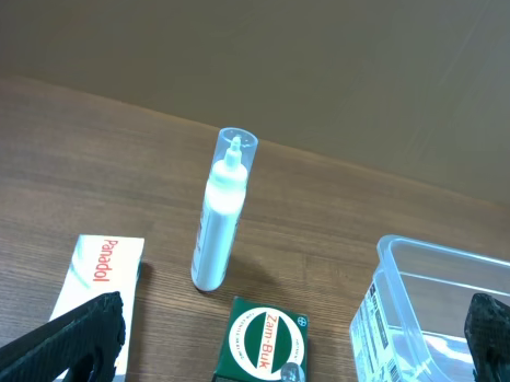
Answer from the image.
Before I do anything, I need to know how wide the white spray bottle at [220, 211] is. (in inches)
Roughly 1.1 inches.

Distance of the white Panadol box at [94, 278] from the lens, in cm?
Roughly 24.8 centimeters.

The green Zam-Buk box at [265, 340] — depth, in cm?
Roughly 25.3 centimeters.

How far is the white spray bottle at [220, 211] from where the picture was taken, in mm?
Roughly 262 millimeters.

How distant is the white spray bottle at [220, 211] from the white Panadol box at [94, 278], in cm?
Roughly 9.9 centimeters.

